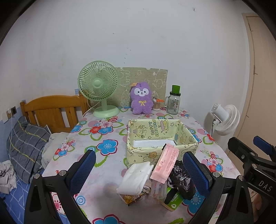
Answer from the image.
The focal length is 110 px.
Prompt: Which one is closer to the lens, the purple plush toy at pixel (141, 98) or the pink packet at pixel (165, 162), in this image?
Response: pink packet

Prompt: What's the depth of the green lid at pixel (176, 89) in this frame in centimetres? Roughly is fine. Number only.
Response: 60

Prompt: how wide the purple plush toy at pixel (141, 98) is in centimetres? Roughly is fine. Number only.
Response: 14

